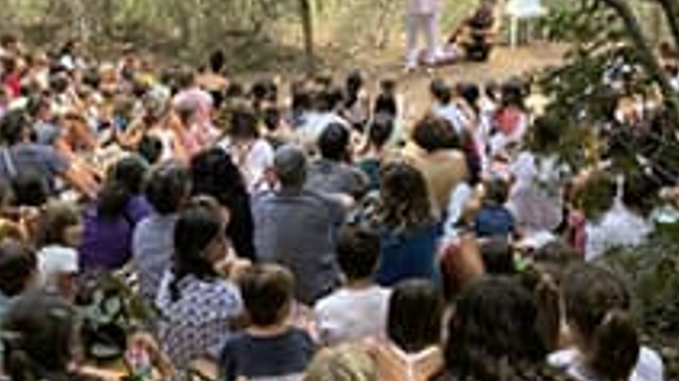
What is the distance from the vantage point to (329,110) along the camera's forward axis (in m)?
10.4

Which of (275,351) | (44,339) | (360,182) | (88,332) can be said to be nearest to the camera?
(88,332)

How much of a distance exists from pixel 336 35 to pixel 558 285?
46.3 feet

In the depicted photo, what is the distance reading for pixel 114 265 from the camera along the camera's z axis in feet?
21.0

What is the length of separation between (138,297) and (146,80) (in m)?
12.4

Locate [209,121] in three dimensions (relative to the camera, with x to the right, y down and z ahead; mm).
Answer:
(-954, -506, 11128)

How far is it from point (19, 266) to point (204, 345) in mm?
657

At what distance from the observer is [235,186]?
7131mm

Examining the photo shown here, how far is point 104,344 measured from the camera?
2173 millimetres

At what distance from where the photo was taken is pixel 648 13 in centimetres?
1470

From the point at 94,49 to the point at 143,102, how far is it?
22.0 feet

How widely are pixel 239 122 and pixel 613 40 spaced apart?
13.3ft

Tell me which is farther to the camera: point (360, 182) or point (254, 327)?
point (360, 182)

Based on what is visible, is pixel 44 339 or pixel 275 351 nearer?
pixel 44 339

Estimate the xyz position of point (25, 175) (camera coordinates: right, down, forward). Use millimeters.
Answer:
(-1514, -73, 7281)

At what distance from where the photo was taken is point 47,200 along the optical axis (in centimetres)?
720

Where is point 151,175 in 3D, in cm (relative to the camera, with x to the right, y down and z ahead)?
(-76, -6, 610)

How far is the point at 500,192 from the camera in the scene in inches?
299

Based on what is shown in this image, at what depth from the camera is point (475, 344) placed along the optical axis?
3210mm

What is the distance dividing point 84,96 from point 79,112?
1040 millimetres

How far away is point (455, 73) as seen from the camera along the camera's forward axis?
16.4m

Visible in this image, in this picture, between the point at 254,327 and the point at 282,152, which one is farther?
the point at 282,152

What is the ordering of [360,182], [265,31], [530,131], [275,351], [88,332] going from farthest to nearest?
[265,31] > [360,182] > [530,131] > [275,351] > [88,332]
